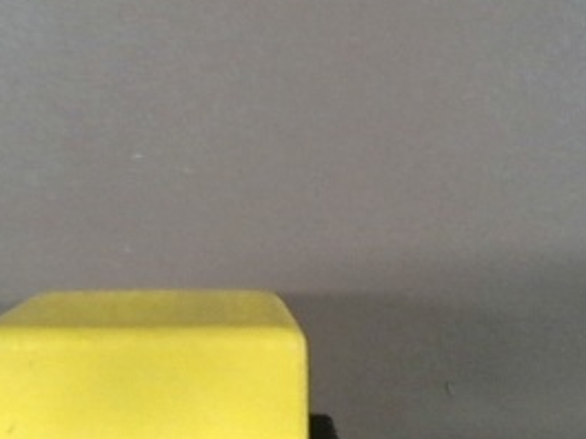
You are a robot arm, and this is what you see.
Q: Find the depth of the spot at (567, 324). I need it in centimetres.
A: 21.7 centimetres.
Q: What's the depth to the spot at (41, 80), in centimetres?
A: 20.8 centimetres.
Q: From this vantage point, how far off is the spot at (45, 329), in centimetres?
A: 12.0 centimetres.
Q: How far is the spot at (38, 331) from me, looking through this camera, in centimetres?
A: 11.9 centimetres.
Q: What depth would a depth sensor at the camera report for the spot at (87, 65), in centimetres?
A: 20.8 centimetres.
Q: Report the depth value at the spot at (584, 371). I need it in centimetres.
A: 21.9 centimetres.
